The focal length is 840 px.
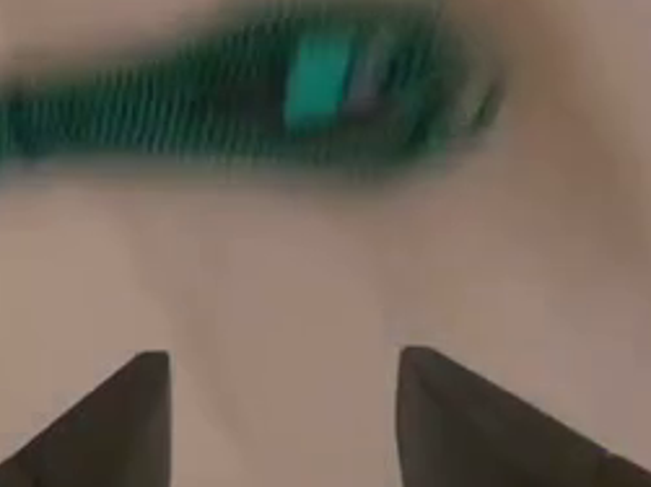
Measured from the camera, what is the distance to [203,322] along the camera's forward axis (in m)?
0.176

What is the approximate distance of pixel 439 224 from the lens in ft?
0.522

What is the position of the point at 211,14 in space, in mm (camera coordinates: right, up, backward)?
(-22, 44, -160)

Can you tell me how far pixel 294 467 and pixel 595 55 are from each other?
0.326 feet

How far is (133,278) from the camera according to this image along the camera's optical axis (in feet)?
0.584

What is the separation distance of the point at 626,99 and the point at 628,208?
0.018 metres

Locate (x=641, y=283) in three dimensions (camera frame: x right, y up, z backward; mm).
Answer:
(54, -7, -153)

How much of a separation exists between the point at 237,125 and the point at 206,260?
31 millimetres

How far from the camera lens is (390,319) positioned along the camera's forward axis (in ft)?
0.544

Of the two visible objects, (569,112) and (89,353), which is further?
(89,353)

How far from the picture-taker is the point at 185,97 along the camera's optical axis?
0.158 m

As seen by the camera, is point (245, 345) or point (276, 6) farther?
point (245, 345)

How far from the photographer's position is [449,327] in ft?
0.537

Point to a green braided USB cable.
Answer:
[143, 120]

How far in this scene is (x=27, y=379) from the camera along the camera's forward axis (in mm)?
192

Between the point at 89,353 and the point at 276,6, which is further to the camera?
the point at 89,353

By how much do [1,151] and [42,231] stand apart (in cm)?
2.1

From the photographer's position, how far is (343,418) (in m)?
0.174
